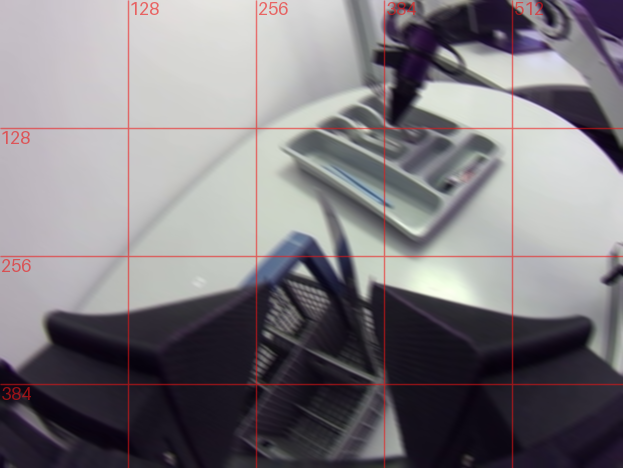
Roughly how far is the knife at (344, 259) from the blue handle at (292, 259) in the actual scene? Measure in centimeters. Straight line: 6.5 cm.
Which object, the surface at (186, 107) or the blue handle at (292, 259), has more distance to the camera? The surface at (186, 107) is further.
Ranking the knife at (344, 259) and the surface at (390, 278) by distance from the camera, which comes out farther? The surface at (390, 278).
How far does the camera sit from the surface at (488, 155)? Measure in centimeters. 47.3 cm or so.
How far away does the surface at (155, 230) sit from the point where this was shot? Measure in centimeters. Approximately 62.9 cm.
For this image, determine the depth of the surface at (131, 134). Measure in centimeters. Approximately 55.2 cm.
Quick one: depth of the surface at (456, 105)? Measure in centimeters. The surface at (456, 105) sits about 63.5 cm away.
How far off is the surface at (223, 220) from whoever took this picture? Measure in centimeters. It's roughly 57.9 cm from the lens.
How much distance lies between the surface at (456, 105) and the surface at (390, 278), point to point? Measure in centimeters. Roughly 52.5 cm.
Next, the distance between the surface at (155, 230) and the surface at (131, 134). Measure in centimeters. It's about 23.2 cm.
